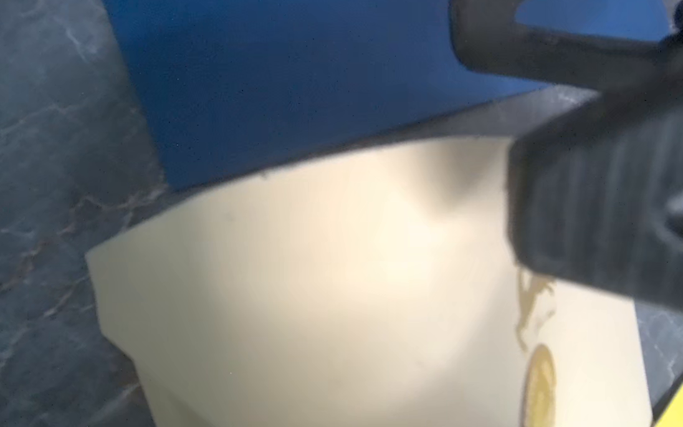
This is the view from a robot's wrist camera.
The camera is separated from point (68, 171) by 9.4 cm.
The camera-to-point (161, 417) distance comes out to 9.2 cm.
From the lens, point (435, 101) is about 13.1 cm away.
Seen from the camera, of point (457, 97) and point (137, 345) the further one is point (457, 97).
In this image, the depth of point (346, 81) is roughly 12.1 cm.
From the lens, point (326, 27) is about 12.1 cm away.
